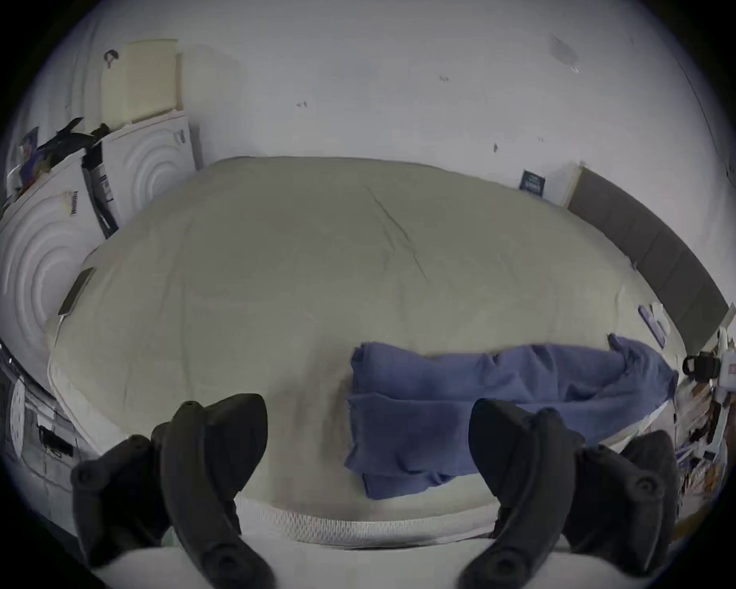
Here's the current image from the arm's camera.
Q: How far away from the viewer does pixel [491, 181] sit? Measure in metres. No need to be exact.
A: Roughly 1.01m
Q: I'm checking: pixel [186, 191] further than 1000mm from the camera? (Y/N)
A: N
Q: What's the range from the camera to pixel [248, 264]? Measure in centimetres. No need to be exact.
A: Roughly 31cm
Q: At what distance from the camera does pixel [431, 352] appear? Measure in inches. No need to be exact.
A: Roughly 9in
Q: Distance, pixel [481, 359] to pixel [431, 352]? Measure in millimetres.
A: Roughly 57mm
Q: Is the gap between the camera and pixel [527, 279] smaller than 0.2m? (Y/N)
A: N
